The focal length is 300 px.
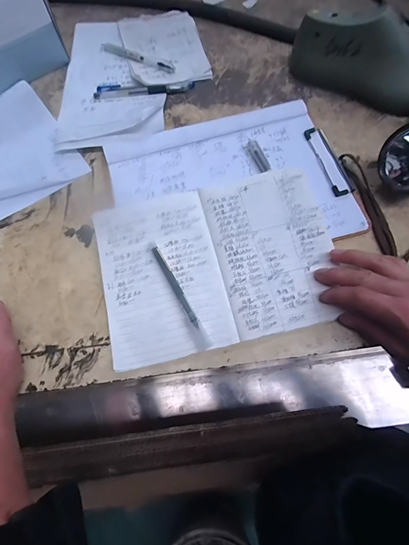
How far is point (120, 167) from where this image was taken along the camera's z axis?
417mm

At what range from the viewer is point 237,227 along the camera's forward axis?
14.26 inches

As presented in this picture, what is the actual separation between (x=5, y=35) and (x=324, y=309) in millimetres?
573

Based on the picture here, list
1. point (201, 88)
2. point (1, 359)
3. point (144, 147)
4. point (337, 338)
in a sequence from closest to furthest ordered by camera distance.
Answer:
1. point (1, 359)
2. point (337, 338)
3. point (144, 147)
4. point (201, 88)

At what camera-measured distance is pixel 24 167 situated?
0.429m

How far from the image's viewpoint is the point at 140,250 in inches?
14.32

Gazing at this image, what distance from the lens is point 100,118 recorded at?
445mm

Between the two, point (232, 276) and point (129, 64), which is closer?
point (232, 276)

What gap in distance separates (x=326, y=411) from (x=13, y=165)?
0.565 meters

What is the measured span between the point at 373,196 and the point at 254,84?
266 mm

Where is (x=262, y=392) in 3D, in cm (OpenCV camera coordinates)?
(12.3, 25.5, 63.9)

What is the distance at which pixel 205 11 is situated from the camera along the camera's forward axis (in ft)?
1.766

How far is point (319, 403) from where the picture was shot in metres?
0.634

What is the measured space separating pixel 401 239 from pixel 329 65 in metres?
0.288

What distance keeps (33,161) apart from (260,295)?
1.222ft

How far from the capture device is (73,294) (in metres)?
0.359

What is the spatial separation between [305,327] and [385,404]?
0.452 m

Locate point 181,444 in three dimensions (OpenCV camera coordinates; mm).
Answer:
(-32, 238, 416)

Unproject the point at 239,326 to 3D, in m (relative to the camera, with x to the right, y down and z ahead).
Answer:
(0.038, 0.058, 0.327)

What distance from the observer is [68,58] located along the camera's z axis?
1.657 ft

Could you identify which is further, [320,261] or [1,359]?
[320,261]

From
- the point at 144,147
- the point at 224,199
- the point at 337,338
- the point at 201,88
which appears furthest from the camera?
the point at 201,88

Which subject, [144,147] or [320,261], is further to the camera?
[144,147]
